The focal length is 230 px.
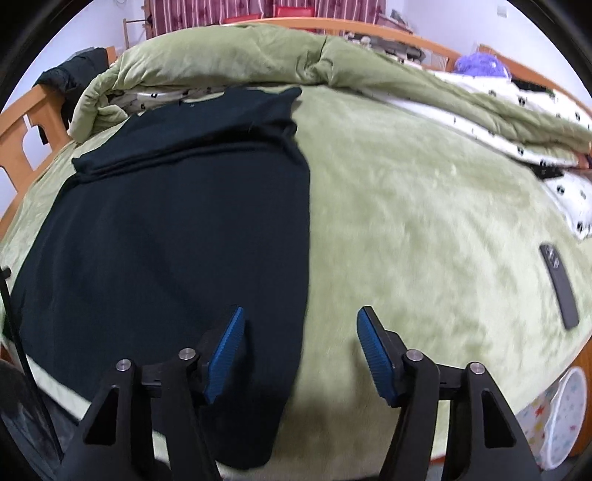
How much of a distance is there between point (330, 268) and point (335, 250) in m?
0.02

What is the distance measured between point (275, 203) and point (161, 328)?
0.15 metres

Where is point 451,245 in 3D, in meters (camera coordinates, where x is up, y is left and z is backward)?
(0.008, -0.156, -0.199)

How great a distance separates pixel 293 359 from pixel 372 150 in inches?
11.48

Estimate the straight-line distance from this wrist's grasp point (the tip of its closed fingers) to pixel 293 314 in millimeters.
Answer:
31

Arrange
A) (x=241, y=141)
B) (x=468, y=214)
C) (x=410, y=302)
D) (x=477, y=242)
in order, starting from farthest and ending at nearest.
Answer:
(x=241, y=141), (x=468, y=214), (x=477, y=242), (x=410, y=302)

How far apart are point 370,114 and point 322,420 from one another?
505 mm

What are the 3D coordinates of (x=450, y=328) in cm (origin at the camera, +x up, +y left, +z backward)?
(-6.2, -12.2, -15.0)

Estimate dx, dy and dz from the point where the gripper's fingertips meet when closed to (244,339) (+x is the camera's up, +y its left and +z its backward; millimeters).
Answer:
(-22, 40, -16)

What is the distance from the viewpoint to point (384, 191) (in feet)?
0.79

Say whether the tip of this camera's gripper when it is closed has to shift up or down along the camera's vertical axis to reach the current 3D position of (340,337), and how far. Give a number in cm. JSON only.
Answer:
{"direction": "down", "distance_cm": 2.3}

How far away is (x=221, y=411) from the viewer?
115 millimetres

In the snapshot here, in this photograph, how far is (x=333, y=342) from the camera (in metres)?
0.15

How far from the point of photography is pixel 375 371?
3.25 inches

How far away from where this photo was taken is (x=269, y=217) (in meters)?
0.20

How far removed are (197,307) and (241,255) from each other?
2.14 inches

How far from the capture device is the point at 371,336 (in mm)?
93

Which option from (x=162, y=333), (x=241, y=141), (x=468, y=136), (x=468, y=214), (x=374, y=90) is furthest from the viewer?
(x=374, y=90)

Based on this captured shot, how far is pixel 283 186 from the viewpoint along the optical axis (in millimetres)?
232

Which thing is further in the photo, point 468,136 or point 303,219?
point 468,136

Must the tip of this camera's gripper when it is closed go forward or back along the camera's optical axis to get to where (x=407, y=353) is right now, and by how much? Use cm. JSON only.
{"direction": "back", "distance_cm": 5.4}

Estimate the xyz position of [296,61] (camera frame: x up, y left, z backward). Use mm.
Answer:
(528, 11, -468)

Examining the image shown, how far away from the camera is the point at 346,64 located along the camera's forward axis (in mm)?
434

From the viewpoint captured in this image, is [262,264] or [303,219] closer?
[262,264]

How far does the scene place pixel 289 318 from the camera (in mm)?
157

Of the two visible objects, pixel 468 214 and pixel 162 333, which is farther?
pixel 468 214

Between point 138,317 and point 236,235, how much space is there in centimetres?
11.3
